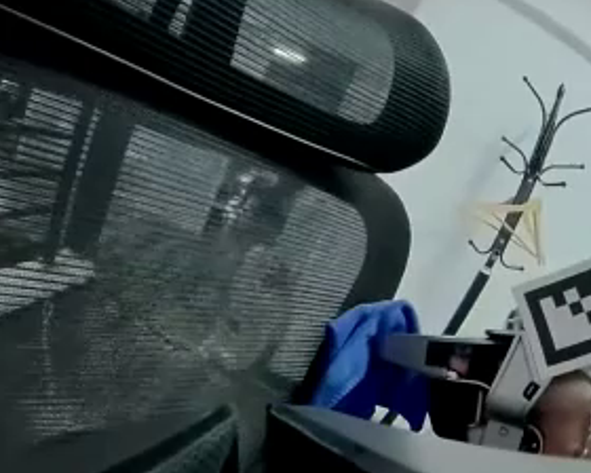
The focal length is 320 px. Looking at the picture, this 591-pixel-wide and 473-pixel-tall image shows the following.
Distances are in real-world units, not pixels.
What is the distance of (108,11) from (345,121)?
0.17m

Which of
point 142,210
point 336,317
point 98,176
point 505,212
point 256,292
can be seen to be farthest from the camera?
point 505,212

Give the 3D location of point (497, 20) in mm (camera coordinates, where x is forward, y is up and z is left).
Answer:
(1187, 960, -921)

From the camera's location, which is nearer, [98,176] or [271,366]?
[98,176]

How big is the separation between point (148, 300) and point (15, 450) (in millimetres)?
132

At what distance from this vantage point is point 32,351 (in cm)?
13.5

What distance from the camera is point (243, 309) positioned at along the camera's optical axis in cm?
23.4

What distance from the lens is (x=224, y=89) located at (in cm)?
17.7

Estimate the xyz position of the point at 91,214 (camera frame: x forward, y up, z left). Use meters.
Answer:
(0.150, 0.013, 0.109)

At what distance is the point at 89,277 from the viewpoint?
154 millimetres

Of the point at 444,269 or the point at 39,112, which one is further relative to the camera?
the point at 444,269

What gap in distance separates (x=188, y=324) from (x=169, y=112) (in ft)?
0.45

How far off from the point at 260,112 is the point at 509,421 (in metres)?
0.26

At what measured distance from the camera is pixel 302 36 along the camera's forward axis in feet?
0.66

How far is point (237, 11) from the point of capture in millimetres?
170

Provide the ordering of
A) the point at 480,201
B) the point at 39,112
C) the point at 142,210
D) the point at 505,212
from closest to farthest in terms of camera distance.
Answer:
1. the point at 39,112
2. the point at 142,210
3. the point at 505,212
4. the point at 480,201

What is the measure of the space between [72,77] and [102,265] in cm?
10.3

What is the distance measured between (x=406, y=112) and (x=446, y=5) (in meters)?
1.47

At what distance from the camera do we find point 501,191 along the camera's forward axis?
1.28 meters

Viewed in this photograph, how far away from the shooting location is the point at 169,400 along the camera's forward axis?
0.659 ft

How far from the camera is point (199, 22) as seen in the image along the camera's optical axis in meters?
0.16

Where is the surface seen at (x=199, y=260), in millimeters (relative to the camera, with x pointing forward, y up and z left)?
(202, -16, 63)

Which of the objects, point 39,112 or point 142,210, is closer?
point 39,112
